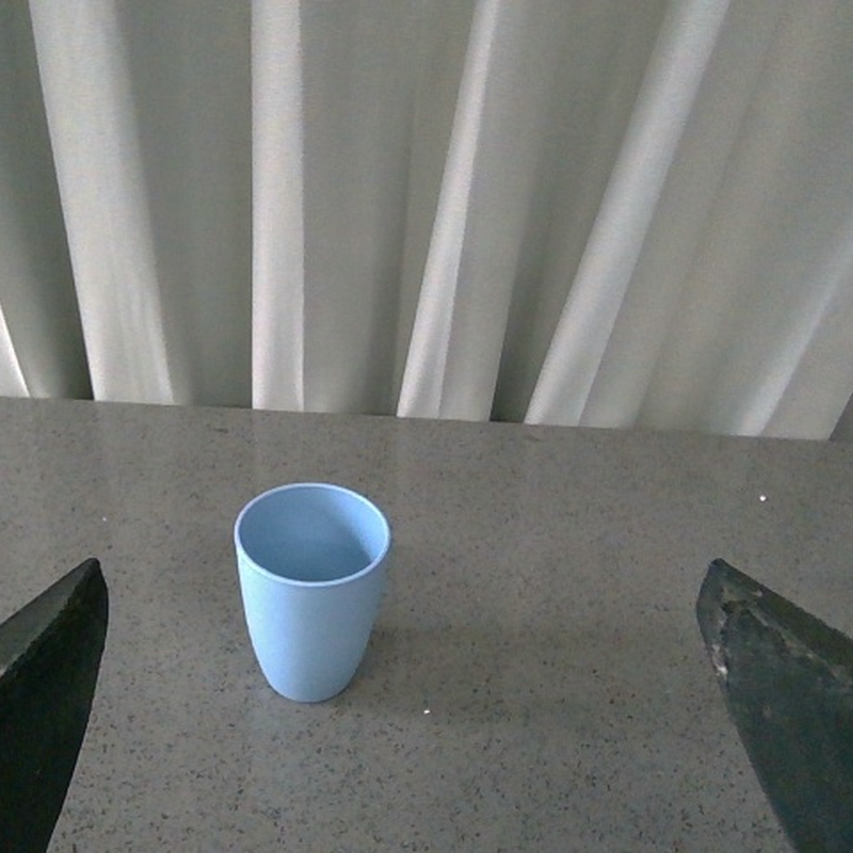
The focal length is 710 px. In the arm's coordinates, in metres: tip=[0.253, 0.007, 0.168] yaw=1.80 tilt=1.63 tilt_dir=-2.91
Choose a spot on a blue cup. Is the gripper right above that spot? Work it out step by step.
Blue cup: at (313, 590)
Where the gripper would land: below the image
Gap right in the image ~ -0.012 m
Gap up in the image ~ 0.179 m
Image right, in the arm's axes = (cos(yaw), sin(yaw)) = (cos(1.80), sin(1.80)) = (-0.227, 0.974)
Image up, in the arm's axes = (-sin(yaw), cos(yaw)) = (-0.974, -0.227)
Move = gap right * image right + gap up * image up = -0.012 * (-0.227, 0.974) + 0.179 * (-0.974, -0.227) = (-0.172, -0.052) m
New position = tip + move = (0.253, 0.007) + (-0.172, -0.052) = (0.081, -0.045) m
Distance to move = sqrt((-0.172)**2 + (-0.052)**2) = 0.180 m
Lined up (within 0.02 m)? 0.180 >= 0.02, so no
